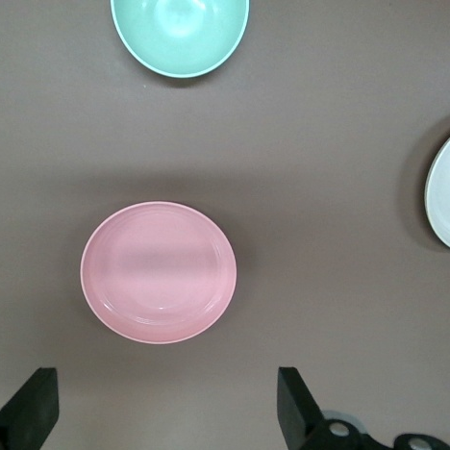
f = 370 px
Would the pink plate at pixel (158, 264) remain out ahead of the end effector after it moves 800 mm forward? No.
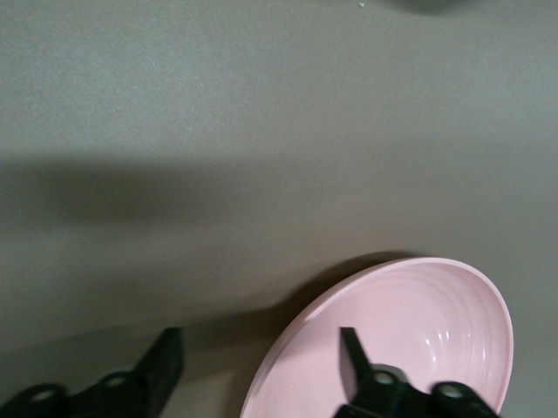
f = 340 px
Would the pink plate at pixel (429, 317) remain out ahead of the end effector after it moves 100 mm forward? No.
